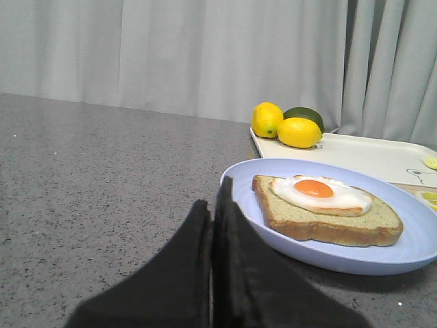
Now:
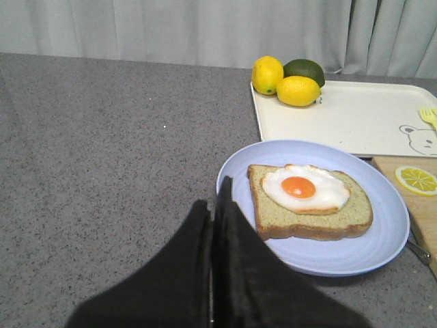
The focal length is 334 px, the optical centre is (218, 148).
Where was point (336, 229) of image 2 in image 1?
[363, 229]
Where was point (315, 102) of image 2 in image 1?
[316, 146]
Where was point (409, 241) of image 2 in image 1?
out of view
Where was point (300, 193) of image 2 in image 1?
[316, 193]
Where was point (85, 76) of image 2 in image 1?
[81, 113]
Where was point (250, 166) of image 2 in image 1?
[256, 176]
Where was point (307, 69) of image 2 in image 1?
[307, 114]
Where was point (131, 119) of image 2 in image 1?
[125, 143]
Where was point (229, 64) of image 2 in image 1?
[227, 117]
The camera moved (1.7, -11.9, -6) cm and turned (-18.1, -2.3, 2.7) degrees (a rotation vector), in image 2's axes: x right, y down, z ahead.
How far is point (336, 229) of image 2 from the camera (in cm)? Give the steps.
Same point in image 1: (363, 229)
Lens distortion: small
Corrected for the turn = (363, 229) rotated by (18.1, 2.3, -2.7) degrees = (377, 115)
Parallax in y = 115 - 229 = -114 px
Pixels from centre = 115 - 148 = -33 px
Depth = (focal length * move down - pixels from centre * move ahead) / parallax = (334 * (-11.9) - (-33) * (-6)) / (-114) = (-3974.6 - 198) / (-114) = -4172.6 / (-114) = 36.6 cm
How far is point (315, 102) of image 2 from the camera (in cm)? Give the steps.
Same point in image 1: (316, 146)
Lens distortion: small
Corrected for the turn = (316, 146) rotated by (18.1, 2.3, -2.7) degrees = (334, 30)
Parallax in y = 30 - 102 = -72 px
Pixels from centre = 30 - 148 = -118 px
Depth = (focal length * move down - pixels from centre * move ahead) / parallax = (334 * (-11.9) - (-118) * (-6)) / (-72) = (-3974.6 - 708) / (-72) = -4682.6 / (-72) = 65.0 cm
